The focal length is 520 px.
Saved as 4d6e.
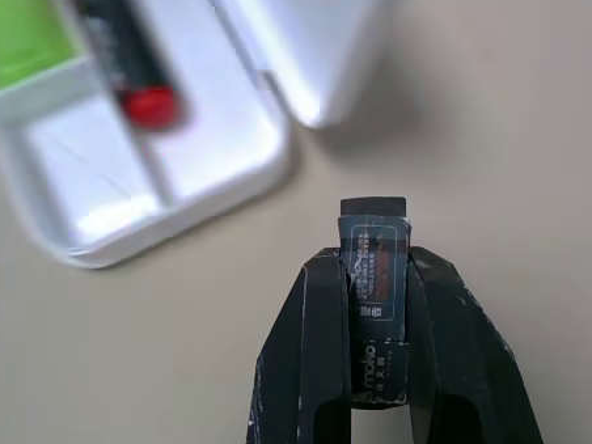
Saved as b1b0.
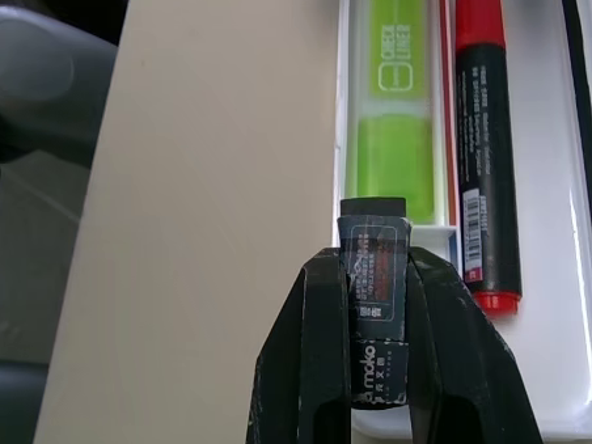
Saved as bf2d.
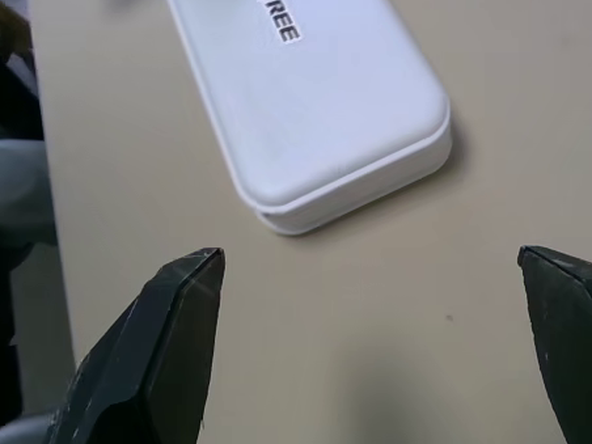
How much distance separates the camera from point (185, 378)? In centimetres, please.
9.4 centimeters.
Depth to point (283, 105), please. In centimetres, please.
20.3 centimeters.
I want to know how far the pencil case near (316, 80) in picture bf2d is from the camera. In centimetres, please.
20.4 centimeters.
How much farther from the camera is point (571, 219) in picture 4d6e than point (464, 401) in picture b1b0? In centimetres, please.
10.1 centimeters.
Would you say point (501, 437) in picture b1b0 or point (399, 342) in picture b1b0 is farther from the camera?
Point (399, 342) in picture b1b0.
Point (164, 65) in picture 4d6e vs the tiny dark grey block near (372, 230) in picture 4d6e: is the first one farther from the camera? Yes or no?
Yes.
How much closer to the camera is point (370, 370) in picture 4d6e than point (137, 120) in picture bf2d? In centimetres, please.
15.2 centimeters.
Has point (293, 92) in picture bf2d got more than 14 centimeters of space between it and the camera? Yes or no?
Yes.
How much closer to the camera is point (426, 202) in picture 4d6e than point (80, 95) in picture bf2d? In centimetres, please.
9.2 centimeters.
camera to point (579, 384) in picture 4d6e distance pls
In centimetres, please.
16.1 centimeters.
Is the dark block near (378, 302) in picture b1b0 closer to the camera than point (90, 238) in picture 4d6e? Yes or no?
Yes.
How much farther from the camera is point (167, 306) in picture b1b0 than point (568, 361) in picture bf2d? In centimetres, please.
7.8 centimeters.
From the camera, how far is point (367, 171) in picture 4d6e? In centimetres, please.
18.0 centimeters.
